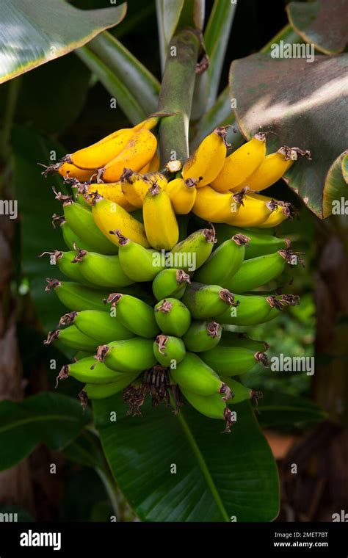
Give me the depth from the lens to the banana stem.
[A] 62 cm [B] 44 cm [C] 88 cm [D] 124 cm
[D] 124 cm
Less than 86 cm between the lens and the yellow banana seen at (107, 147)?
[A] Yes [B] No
[B] No
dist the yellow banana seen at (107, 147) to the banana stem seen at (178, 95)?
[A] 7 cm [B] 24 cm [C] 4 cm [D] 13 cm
[D] 13 cm
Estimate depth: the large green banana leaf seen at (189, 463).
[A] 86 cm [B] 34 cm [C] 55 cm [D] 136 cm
[D] 136 cm
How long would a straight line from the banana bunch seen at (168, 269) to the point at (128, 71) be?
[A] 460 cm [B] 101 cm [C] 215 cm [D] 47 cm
[D] 47 cm
